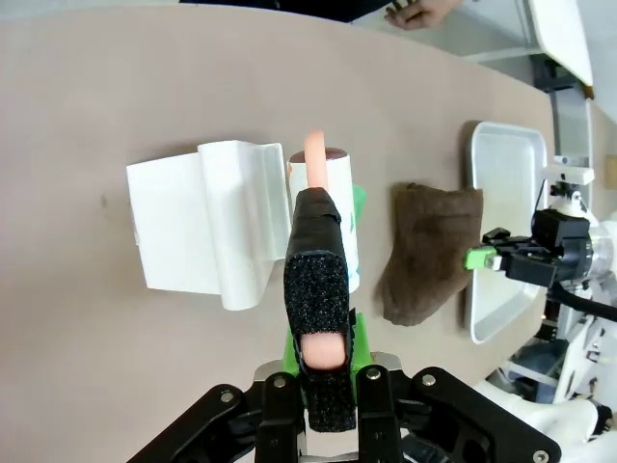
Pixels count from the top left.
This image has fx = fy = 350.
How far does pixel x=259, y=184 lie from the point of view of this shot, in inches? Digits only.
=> 9
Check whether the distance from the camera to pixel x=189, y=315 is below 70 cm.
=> Yes
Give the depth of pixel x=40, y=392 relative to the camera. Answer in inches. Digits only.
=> 9
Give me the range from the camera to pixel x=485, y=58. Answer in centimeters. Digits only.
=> 110
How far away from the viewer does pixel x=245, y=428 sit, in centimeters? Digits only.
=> 10
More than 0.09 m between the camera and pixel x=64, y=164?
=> Yes
